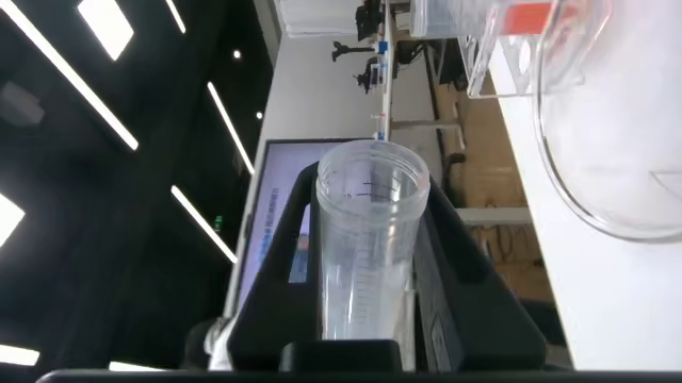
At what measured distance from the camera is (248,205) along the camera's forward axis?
10.625ft

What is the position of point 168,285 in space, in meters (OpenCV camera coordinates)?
(-2.089, 1.198, 4.299)

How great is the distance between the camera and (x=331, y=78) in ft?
14.169

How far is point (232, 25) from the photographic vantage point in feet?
17.432

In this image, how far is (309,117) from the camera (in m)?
4.032

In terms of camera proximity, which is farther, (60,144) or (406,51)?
(60,144)

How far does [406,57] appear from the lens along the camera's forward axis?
9.740ft

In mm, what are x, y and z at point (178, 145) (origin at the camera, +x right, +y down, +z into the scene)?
(-2037, -588, 4457)

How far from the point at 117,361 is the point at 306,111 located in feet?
11.350

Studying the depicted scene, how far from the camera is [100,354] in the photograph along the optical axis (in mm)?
3522

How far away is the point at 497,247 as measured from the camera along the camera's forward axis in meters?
2.312

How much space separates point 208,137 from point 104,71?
5.115ft

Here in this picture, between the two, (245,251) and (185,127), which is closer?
(245,251)

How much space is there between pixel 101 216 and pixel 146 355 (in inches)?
68.36

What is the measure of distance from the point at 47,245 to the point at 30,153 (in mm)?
837

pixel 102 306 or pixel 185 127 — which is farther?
pixel 185 127

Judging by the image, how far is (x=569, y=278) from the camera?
267mm
